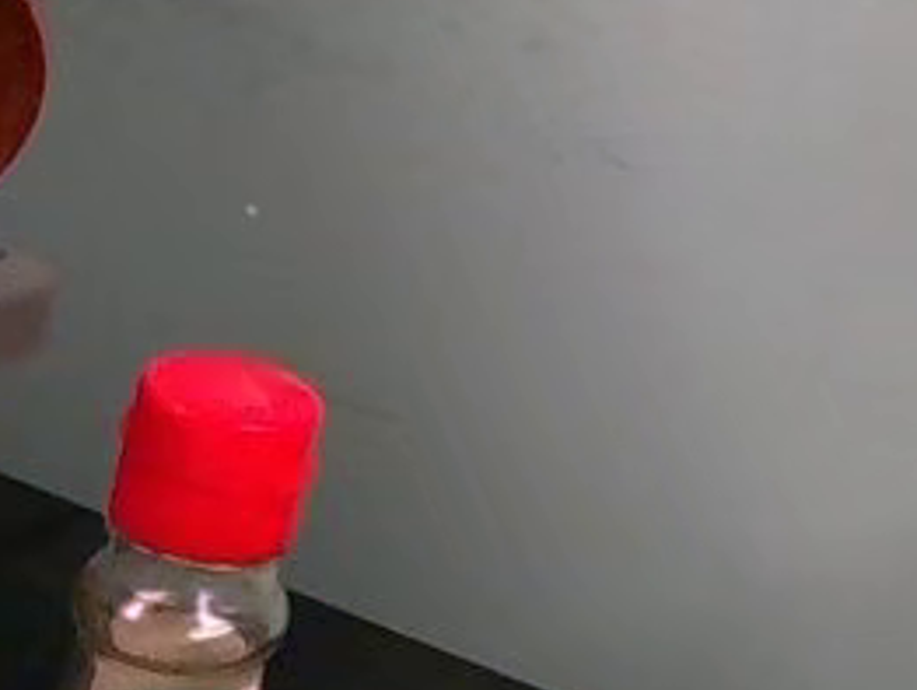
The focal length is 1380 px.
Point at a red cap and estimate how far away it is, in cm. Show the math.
Position in the image: (225, 429)
Edge pixels: (199, 562), (235, 355)
Apparent size = √((235 − 199)² + (562 − 355)²) = 210 px
Physical size ≈ 3.4 cm
Depth = focal length × physical size / apparent size = 1380 × 3.4 / 210 = 22.3 cm
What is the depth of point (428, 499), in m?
0.794
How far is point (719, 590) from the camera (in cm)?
77.1
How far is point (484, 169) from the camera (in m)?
0.750
